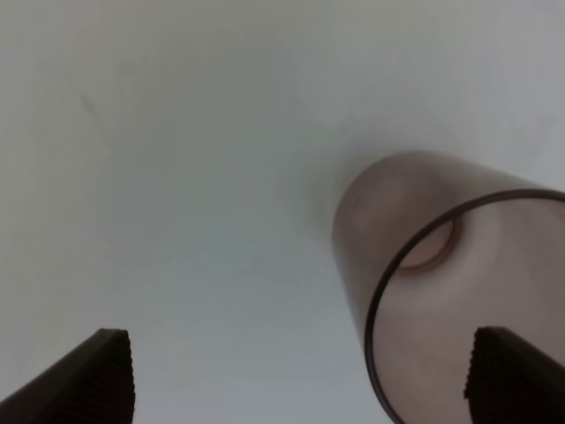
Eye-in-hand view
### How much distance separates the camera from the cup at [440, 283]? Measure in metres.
0.216

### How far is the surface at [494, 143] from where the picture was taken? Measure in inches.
8.3

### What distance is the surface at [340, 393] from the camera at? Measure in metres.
0.234

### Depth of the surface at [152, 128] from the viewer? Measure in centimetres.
19.9

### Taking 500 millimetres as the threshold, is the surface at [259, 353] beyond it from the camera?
No

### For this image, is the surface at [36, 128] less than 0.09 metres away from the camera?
No

